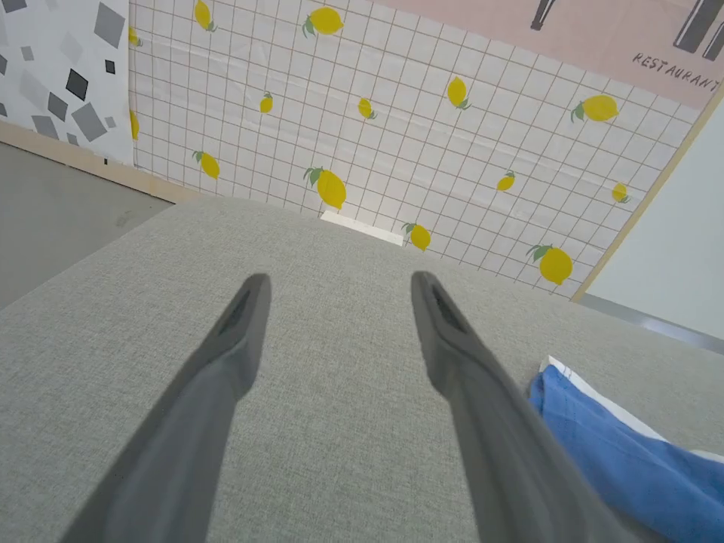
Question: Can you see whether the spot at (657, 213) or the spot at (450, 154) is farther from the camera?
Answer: the spot at (657, 213)

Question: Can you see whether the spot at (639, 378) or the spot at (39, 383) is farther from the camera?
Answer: the spot at (639, 378)

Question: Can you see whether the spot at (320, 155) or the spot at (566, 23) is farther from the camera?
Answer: the spot at (320, 155)

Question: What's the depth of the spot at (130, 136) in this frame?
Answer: 928 mm

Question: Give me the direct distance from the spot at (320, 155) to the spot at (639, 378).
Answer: 746 mm

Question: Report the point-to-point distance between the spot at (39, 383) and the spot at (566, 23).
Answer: 930 mm

